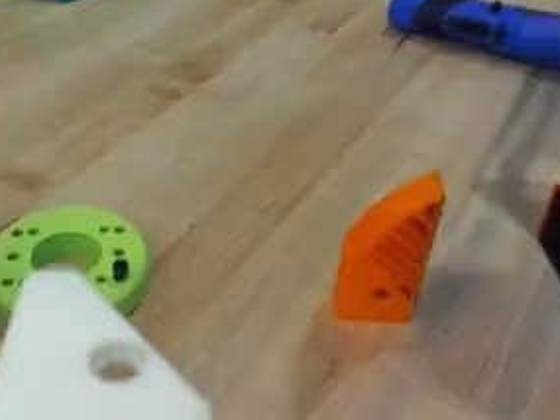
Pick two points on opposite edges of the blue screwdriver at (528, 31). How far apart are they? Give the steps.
Real span: about 4.3 cm
Edges: (523, 62), (533, 10)
Span in pixels = sqrt((533 - 523)^2 + (62 - 10)^2) = 53 px
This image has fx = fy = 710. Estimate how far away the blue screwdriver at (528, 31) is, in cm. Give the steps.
Distance = focal length * real span / span in pixels = 710 * 4.3 / 53 = 57.6 cm
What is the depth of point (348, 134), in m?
0.523
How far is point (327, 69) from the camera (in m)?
0.601
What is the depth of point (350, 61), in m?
0.615
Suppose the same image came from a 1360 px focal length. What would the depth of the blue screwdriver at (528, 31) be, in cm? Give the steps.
Distance = focal length * real span / span in pixels = 1360 * 4.3 / 53 = 110.3 cm
